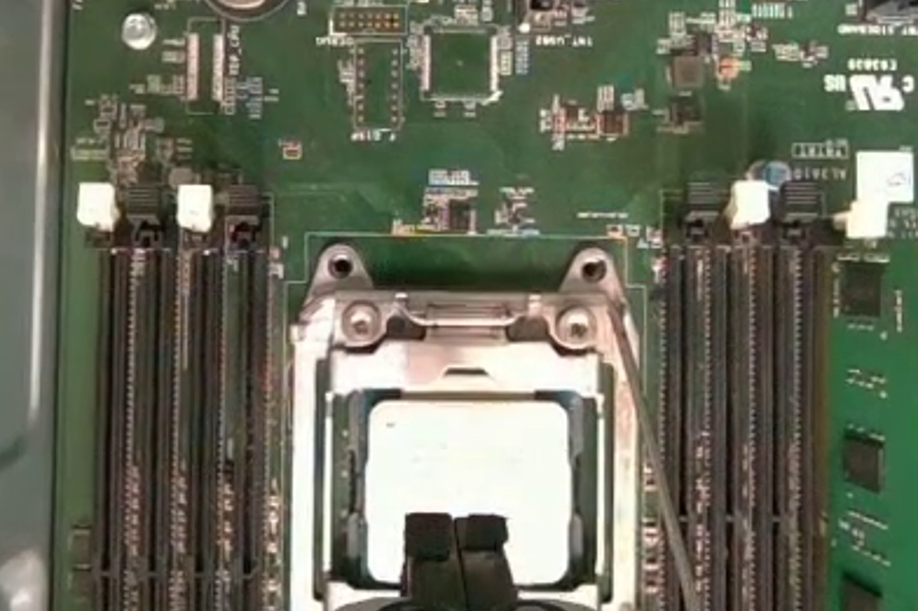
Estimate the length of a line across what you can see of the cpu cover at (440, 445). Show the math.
True size ≈ 8.0 cm
Edge pixels: (290, 444), (653, 447)
Size in pixels = √((653 − 290)² + (447 − 444)²) = 363 px
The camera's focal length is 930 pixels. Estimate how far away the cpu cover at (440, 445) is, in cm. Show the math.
Depth = focal length × true size ÷ size in pixels = 930 × 8.0 ÷ 363 = 20.5 cm
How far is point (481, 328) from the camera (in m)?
0.201
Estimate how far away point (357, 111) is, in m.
0.209
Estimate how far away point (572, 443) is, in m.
0.201
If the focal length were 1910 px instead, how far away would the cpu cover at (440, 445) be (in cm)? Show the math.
Depth = focal length × true size ÷ size in pixels = 1910 × 8.0 ÷ 363 = 42.1 cm
